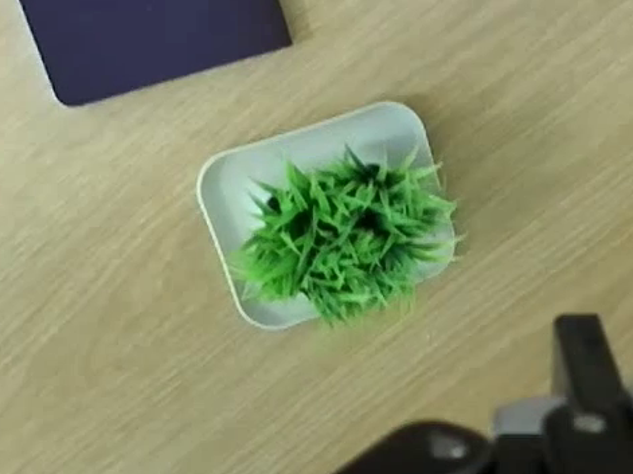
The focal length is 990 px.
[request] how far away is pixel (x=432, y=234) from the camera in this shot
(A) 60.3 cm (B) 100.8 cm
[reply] A
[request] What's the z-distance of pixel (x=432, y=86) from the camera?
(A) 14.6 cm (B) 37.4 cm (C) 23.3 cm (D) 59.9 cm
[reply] D
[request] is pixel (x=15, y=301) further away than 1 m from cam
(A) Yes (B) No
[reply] B
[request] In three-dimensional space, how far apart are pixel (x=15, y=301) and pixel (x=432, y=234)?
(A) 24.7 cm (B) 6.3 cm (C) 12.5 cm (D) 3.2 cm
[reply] A
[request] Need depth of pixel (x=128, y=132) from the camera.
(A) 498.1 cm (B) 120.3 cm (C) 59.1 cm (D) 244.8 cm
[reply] C
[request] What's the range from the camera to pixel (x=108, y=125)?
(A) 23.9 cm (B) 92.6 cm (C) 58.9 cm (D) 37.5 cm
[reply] C
